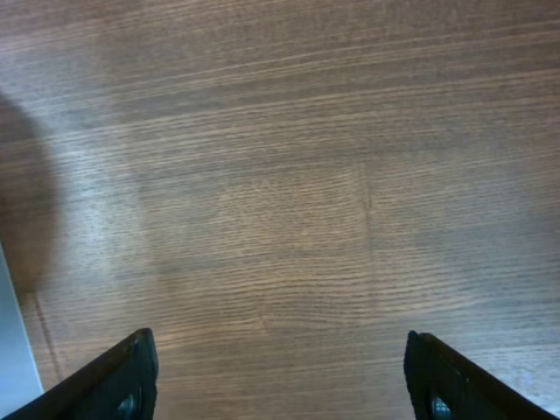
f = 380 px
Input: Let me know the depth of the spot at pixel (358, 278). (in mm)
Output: Somewhere near 241 mm.
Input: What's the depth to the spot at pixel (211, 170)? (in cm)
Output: It's 24.3 cm away.
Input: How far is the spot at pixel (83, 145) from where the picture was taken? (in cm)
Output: Somewhere near 24.8 cm.
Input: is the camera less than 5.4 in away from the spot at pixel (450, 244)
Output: no
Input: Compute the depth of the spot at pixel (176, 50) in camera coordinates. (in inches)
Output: Close to 9.4 in.
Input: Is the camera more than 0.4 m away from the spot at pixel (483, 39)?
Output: no
